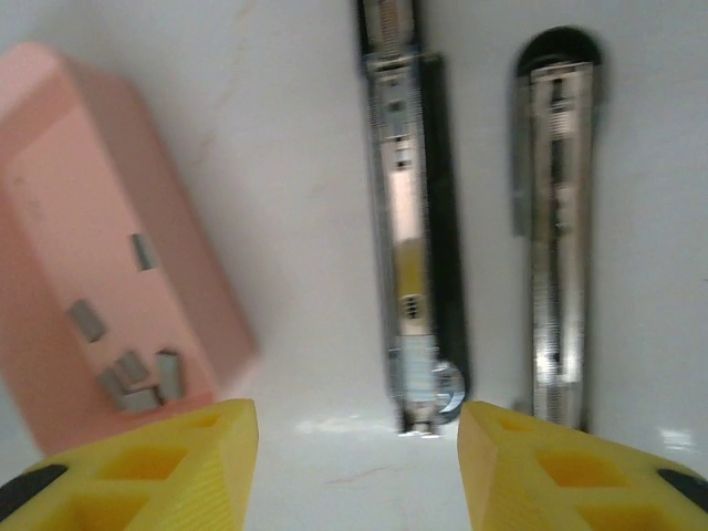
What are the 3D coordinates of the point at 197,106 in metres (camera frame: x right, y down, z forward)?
(-0.072, -0.074, 0.202)

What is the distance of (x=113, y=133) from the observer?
0.181 metres

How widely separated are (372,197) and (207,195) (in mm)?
83

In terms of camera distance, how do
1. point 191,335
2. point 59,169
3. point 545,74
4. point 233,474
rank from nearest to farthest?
point 233,474, point 545,74, point 191,335, point 59,169

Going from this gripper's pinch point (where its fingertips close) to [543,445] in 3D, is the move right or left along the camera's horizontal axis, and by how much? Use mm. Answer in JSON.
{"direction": "right", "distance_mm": 30}

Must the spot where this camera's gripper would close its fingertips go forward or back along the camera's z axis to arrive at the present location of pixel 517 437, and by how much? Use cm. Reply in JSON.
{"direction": "back", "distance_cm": 2.1}

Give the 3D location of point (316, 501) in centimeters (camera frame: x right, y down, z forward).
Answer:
(-1.9, 12.6, 23.0)

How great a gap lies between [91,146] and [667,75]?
25.6 centimetres

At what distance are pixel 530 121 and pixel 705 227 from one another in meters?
0.076

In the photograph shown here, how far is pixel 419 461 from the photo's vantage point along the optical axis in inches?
8.04

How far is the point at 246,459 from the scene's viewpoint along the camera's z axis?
0.086 m

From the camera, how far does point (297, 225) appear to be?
7.83 inches

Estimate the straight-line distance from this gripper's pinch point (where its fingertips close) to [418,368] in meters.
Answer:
0.070

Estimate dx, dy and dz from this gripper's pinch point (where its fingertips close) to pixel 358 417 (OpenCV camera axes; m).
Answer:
(0.002, 0.040, 0.116)

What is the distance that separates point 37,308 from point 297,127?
18.7 cm

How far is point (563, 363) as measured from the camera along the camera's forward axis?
0.489 feet

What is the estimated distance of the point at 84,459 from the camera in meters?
0.065

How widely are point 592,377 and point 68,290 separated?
10.97 inches

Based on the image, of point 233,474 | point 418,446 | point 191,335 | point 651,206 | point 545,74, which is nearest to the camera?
point 233,474

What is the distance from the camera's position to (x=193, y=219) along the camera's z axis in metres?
0.210

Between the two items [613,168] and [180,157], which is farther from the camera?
[180,157]

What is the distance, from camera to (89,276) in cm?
24.8

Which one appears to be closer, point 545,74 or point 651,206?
point 545,74

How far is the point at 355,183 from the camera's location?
186mm

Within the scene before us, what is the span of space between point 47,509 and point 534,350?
141mm

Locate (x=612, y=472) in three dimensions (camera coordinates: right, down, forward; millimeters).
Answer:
(39, 31, 64)

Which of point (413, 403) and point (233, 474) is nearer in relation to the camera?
point (233, 474)
